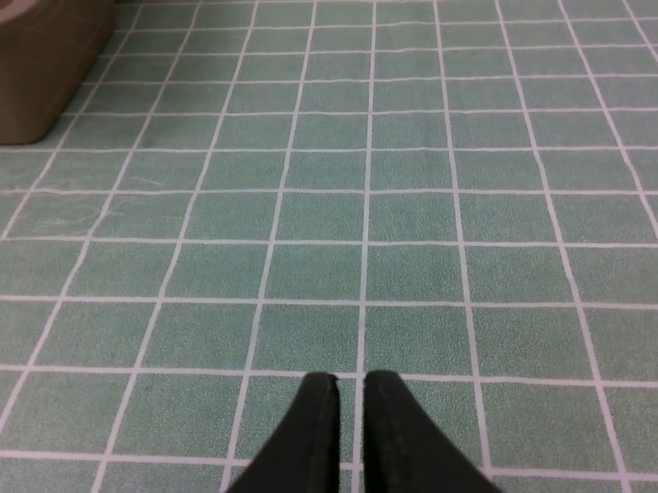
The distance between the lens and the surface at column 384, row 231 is 323 mm.
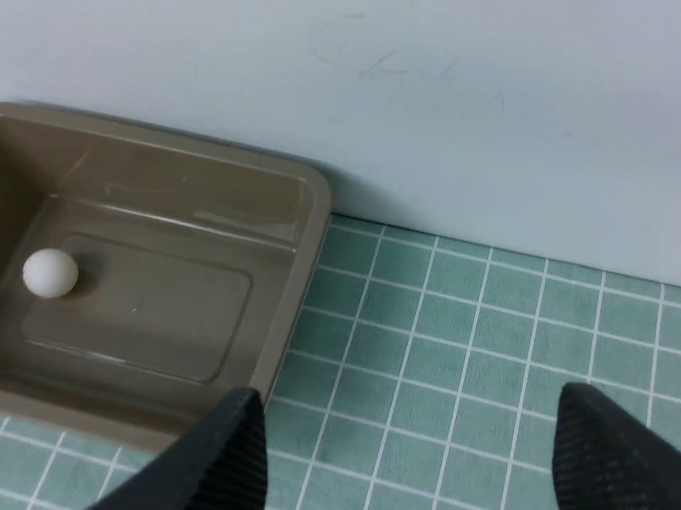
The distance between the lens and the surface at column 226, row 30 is 389 mm.
